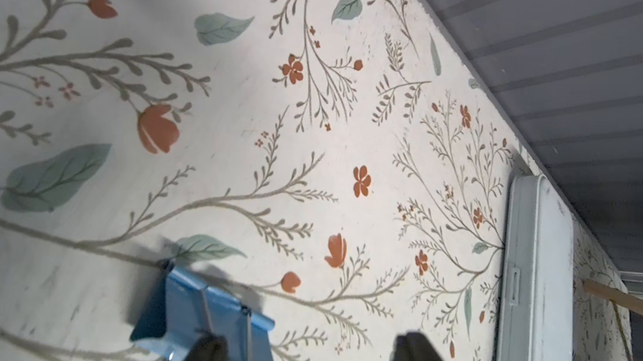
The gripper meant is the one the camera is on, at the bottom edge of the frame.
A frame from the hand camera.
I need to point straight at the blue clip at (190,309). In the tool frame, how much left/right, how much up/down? left by 0.038 m, then down by 0.021 m
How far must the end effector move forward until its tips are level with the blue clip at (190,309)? 0.029 m
